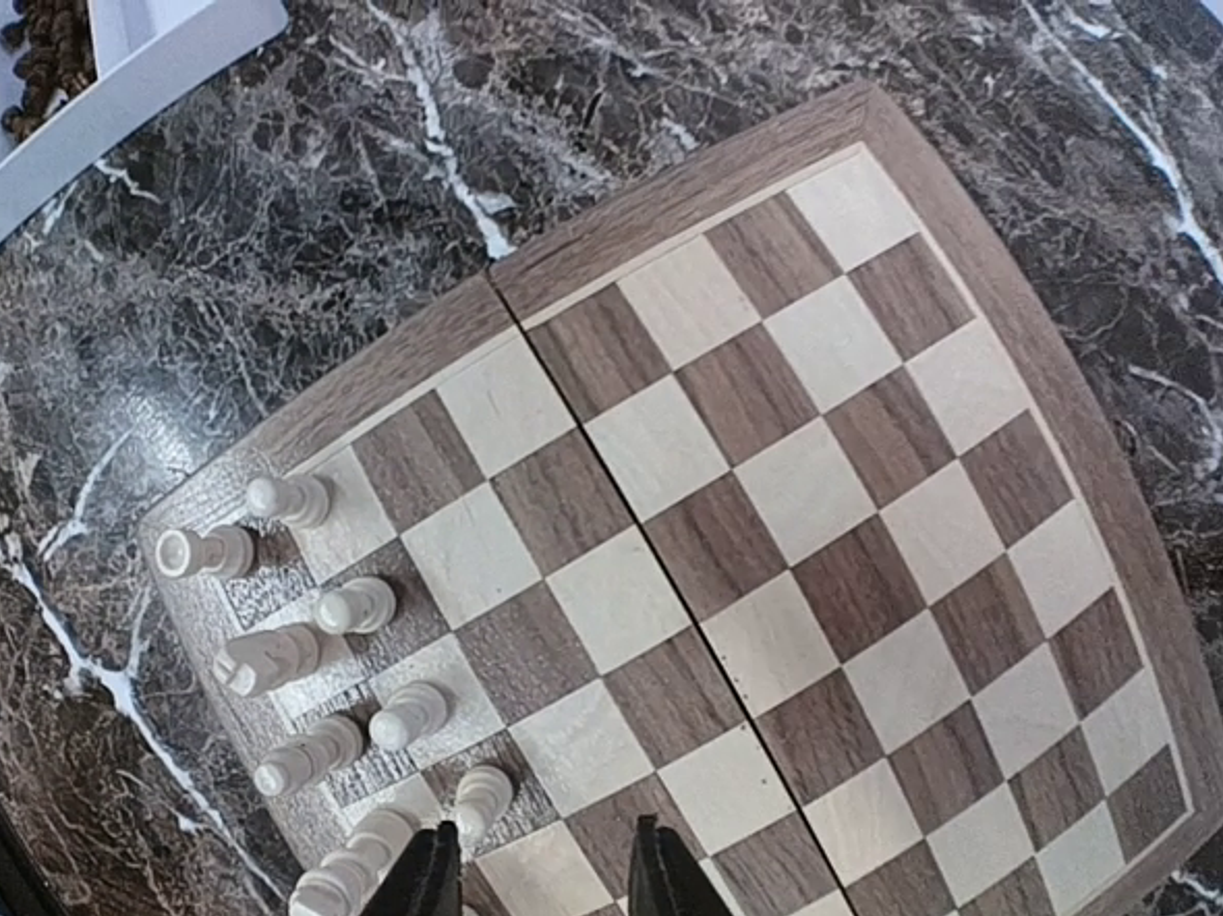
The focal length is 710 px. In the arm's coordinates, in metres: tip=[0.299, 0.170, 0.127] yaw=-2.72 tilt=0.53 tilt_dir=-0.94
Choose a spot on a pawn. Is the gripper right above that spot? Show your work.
Pawn: at (411, 716)
Spot straight below the gripper: (587, 717)
Gap right in the picture ≈ -0.043 m
Gap up in the picture ≈ 0.003 m
Picture right, in the arm's axes = (cos(yaw), sin(yaw)) = (cos(-2.72), sin(-2.72)) = (-0.912, -0.409)
Picture up, in the arm's axes = (-sin(yaw), cos(yaw)) = (0.409, -0.912)
Move = gap right * picture right + gap up * picture up = -0.043 * (-0.912, -0.409) + 0.003 * (0.409, -0.912) = (0.040, 0.015) m
Goal = tip + move = (0.299, 0.170) + (0.040, 0.015) = (0.339, 0.185) m
Distance to move = sqrt(0.040^2 + 0.015^2) = 0.043 m
Lined up (within 0.02 m)? 0.043 >= 0.02, so no
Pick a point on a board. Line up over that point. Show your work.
Board: at (761, 539)
Spot straight below the gripper: (587, 717)
Gap right in the picture ≈ 0.046 m
Gap up in the picture ≈ 0.047 m
Picture right, in the arm's axes = (cos(yaw), sin(yaw)) = (cos(-2.72), sin(-2.72)) = (-0.912, -0.409)
Picture up, in the arm's axes = (-sin(yaw), cos(yaw)) = (0.409, -0.912)
Move = gap right * picture right + gap up * picture up = 0.046 * (-0.912, -0.409) + 0.047 * (0.409, -0.912) = (-0.023, -0.062) m
Goal = tip + move = (0.299, 0.170) + (-0.023, -0.062) = (0.276, 0.108) m
Distance to move = sqrt((-0.023)^2 + (-0.062)^2) = 0.066 m
Already lined up (within 0.02 m)? 0.066 >= 0.02, so no
